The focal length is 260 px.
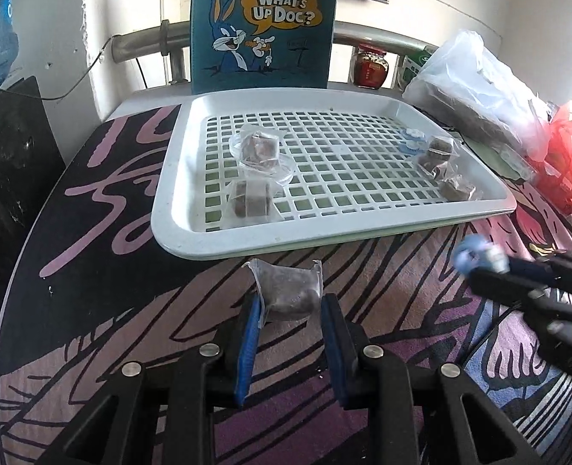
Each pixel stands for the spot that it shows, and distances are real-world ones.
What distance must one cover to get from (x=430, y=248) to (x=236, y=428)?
17.8cm

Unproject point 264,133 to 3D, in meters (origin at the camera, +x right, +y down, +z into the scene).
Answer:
(-0.017, -0.076, 0.191)

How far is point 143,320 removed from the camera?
0.420 feet

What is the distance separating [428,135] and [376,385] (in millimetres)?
327

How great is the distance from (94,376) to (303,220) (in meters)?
0.15

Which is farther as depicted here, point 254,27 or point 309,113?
point 254,27

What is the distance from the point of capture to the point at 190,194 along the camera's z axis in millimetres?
176

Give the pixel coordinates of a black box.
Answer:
(1, 160)

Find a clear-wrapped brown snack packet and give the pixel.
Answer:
(287, 292)

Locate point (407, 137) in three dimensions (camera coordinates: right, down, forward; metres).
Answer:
(0.131, -0.103, 0.248)

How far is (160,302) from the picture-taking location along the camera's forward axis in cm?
13.8

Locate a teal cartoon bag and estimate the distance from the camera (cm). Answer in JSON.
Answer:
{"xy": [262, 19], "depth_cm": 34.2}

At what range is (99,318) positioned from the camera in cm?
12.3

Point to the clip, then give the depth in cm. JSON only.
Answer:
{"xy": [479, 256], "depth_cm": 12.0}

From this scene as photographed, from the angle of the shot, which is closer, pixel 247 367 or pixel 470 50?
pixel 247 367

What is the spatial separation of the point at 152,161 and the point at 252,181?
13.8 cm

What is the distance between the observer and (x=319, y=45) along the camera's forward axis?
386mm

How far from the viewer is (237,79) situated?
40.3 cm

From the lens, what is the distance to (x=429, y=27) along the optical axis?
3.667ft

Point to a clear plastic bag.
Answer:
[475, 92]

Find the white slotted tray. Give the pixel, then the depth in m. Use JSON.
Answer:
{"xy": [329, 222], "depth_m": 0.138}

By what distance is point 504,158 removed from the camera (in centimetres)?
32.0

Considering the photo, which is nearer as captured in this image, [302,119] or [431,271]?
[431,271]
